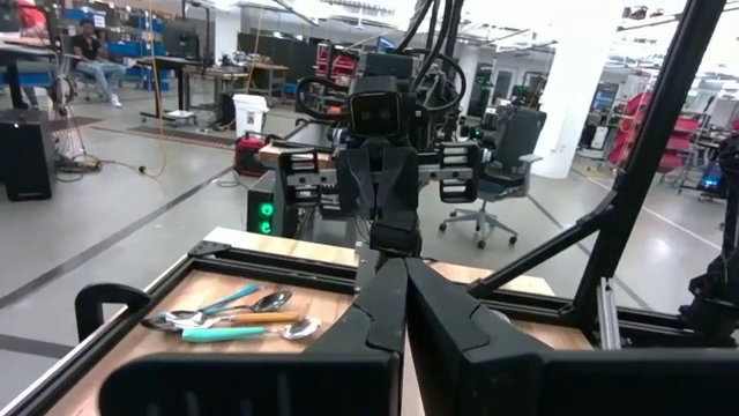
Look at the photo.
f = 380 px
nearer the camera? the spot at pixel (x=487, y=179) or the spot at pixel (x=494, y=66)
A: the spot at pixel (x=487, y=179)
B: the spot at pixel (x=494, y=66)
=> A
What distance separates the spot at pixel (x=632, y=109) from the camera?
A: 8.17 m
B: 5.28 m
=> B
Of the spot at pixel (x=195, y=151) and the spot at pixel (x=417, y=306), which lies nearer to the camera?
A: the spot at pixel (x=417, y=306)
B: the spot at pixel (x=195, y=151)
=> A
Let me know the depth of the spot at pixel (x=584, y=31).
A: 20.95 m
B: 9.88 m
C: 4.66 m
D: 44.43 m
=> C
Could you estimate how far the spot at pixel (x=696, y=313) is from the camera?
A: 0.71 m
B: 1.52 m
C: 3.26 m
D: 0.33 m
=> A
